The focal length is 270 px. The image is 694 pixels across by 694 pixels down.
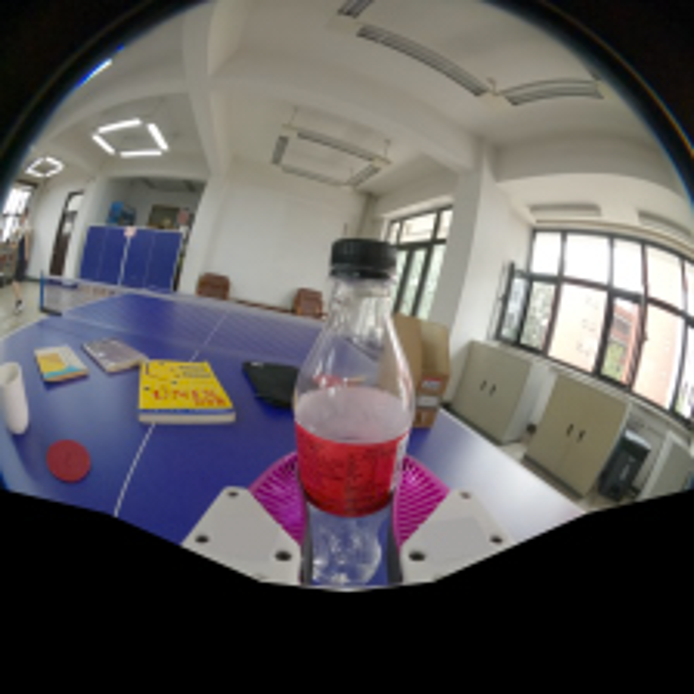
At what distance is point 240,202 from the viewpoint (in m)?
5.008

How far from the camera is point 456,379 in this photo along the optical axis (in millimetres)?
3079

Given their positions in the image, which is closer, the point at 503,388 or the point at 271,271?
the point at 503,388

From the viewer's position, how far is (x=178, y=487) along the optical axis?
0.818 feet

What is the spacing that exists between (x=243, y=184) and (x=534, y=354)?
6445 mm

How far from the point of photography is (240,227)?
518.1 cm

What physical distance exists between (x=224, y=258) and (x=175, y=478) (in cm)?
593.2

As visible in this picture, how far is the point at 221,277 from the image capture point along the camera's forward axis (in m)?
4.960

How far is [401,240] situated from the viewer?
527.0 cm

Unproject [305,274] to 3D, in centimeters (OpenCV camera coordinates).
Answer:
(-95.7, -163.2, 595.8)

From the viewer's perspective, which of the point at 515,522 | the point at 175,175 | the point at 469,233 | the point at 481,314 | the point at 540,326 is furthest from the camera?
the point at 175,175

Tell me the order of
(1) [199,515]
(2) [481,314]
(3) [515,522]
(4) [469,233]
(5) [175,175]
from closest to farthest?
(1) [199,515]
(3) [515,522]
(4) [469,233]
(2) [481,314]
(5) [175,175]

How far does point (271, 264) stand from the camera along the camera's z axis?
5638mm

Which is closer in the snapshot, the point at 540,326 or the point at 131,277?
the point at 540,326

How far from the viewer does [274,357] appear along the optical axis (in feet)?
2.977

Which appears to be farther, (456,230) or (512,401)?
(456,230)

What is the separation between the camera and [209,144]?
2.896m

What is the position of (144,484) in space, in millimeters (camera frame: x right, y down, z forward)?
(-249, 170, 223)

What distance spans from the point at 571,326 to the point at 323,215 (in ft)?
17.820

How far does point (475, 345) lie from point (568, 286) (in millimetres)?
1850

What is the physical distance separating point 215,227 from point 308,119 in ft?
10.390

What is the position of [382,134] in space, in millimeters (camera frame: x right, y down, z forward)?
(537, -3222, 3156)

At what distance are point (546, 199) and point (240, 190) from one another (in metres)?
5.784
